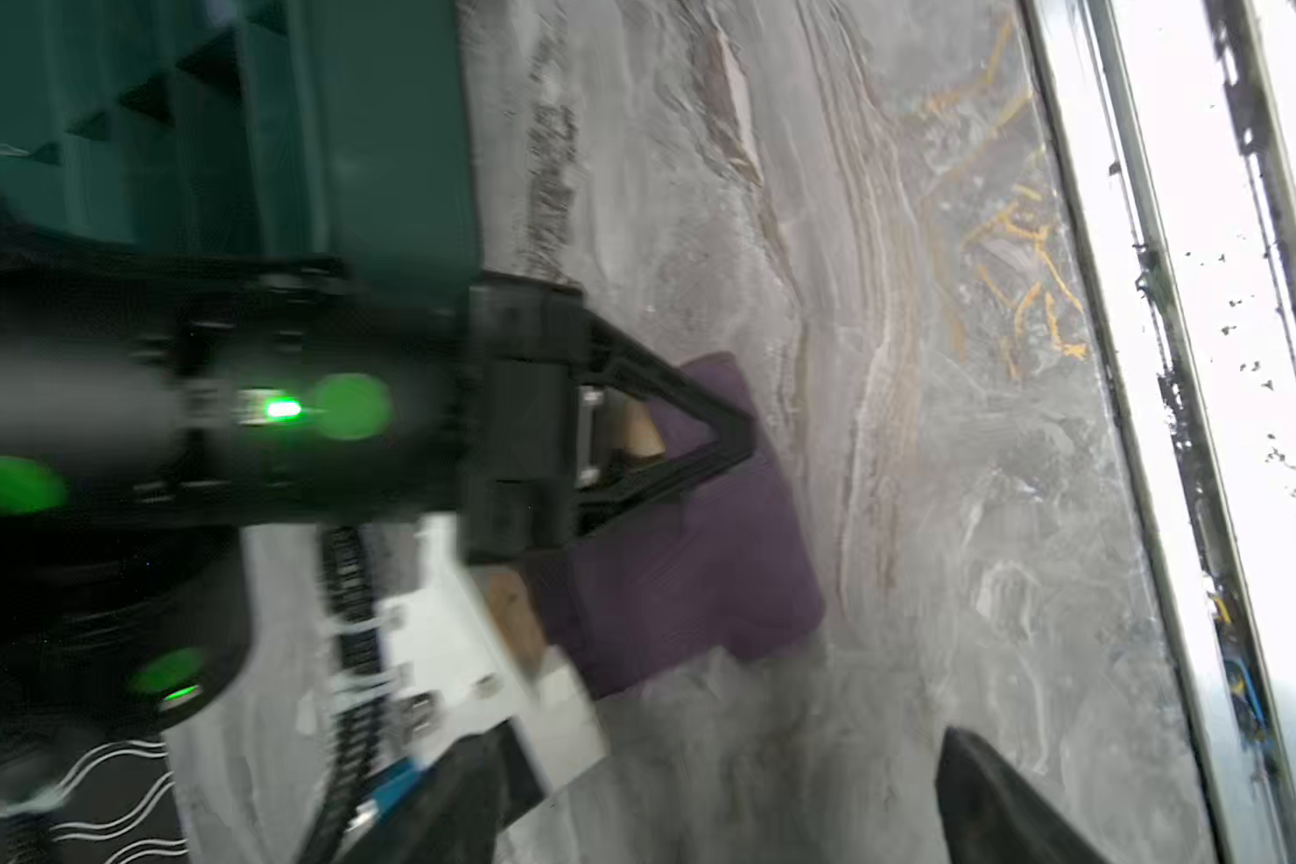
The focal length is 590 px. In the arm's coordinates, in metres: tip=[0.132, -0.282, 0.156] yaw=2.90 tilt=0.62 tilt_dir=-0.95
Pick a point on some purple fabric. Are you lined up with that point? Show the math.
Purple fabric: at (697, 576)
Spot straight below the gripper: (897, 558)
Offset right in the image ≈ -0.083 m
Offset up in the image ≈ -0.016 m
Image right, in the arm's axes = (cos(yaw), sin(yaw)) = (cos(2.90), sin(2.90)) = (-0.971, 0.239)
Image up, in the arm's axes = (-sin(yaw), cos(yaw)) = (-0.239, -0.971)
Move = offset right * image right + offset up * image up = -0.083 * (-0.971, 0.239) + (-0.016) * (-0.239, -0.971) = (0.084, -0.004) m
Goal = tip + move = (0.132, -0.282) + (0.084, -0.004) = (0.216, -0.286) m
Distance to move = sqrt(0.084^2 + (-0.004)^2) = 0.084 m
Lined up (within 0.02 m)? 0.084 >= 0.02, so no
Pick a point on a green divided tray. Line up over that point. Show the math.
Green divided tray: at (213, 99)
Spot straight below the gripper: (897, 558)
Offset right in the image ≈ -0.307 m
Offset up in the image ≈ 0.188 m
Image right, in the arm's axes = (cos(yaw), sin(yaw)) = (cos(2.90), sin(2.90)) = (-0.971, 0.239)
Image up, in the arm's axes = (-sin(yaw), cos(yaw)) = (-0.239, -0.971)
Move = offset right * image right + offset up * image up = -0.307 * (-0.971, 0.239) + 0.188 * (-0.239, -0.971) = (0.253, -0.256) m
Goal = tip + move = (0.132, -0.282) + (0.253, -0.256) = (0.385, -0.538) m
Distance to move = sqrt(0.253^2 + (-0.256)^2) = 0.360 m
Lined up before the move (within 0.02 m)? 0.360 >= 0.02, so no
